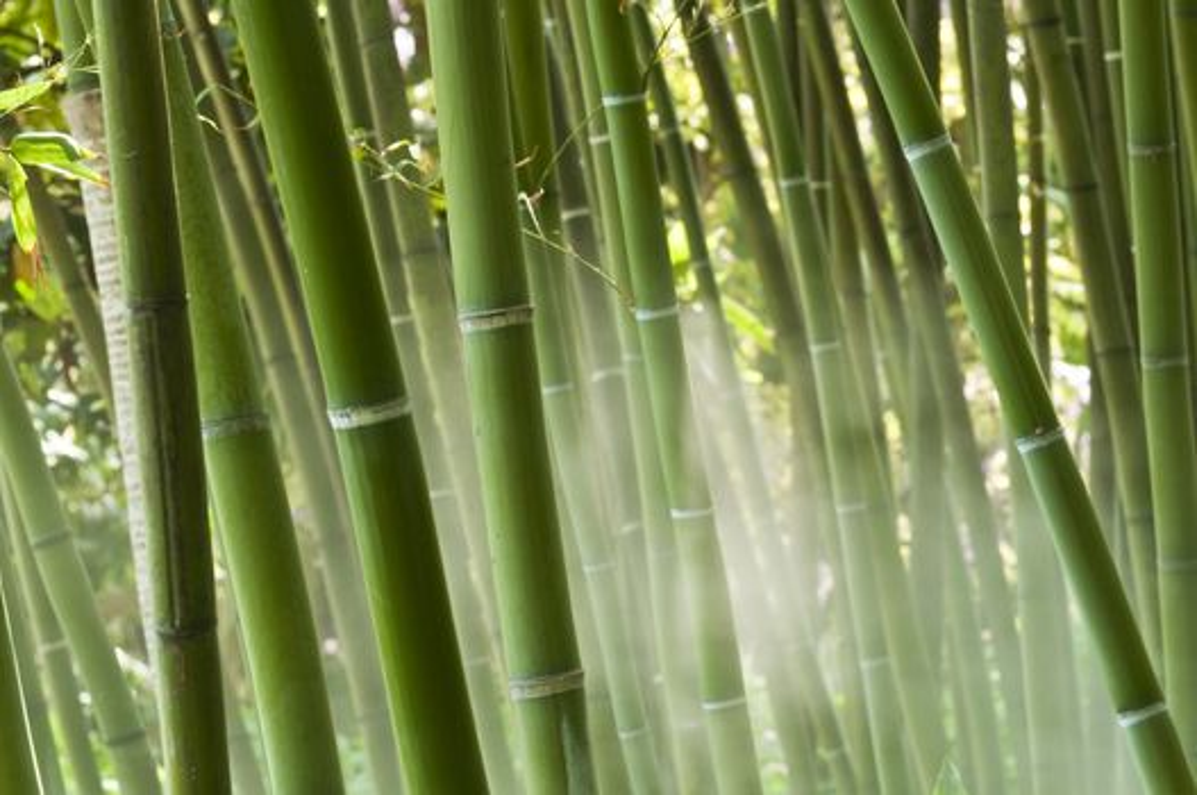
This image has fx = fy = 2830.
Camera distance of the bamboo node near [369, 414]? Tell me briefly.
About 2.88 m.
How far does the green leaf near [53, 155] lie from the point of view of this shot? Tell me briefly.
It's about 3.12 m away.
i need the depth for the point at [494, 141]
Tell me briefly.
3.01 m or so.
